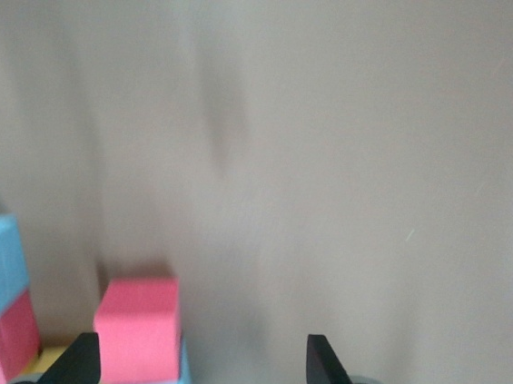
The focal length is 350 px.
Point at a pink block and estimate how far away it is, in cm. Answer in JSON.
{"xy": [136, 322], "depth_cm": 24.1}
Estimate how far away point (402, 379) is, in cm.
36.8
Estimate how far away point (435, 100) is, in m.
0.283
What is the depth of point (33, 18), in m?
0.245
